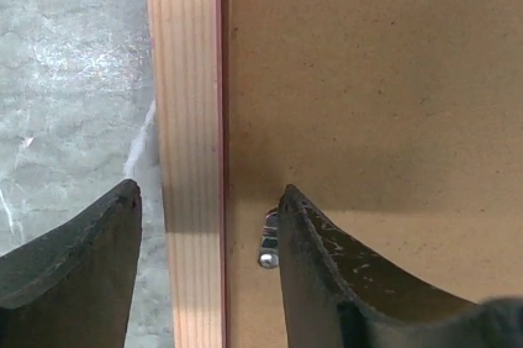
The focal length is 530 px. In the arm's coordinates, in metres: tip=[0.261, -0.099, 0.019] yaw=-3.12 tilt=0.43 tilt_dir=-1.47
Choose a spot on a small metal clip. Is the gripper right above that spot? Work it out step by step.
Small metal clip: at (265, 241)
Where the gripper would land: (209, 186)
Offset right in the image ≈ 0.017 m
Offset up in the image ≈ -0.024 m
Image right, in the arm's axes = (cos(yaw), sin(yaw)) = (cos(-3.12), sin(-3.12)) = (-1.000, -0.022)
Image up, in the arm's axes = (-sin(yaw), cos(yaw)) = (0.022, -1.000)
Move = offset right * image right + offset up * image up = 0.017 * (-1.000, -0.022) + (-0.024) * (0.022, -1.000) = (-0.018, 0.024) m
Goal = tip + move = (0.261, -0.099) + (-0.018, 0.024) = (0.243, -0.075) m
Distance to move = sqrt((-0.018)^2 + 0.024^2) = 0.030 m
Lined up (within 0.02 m)? 0.030 >= 0.02, so no
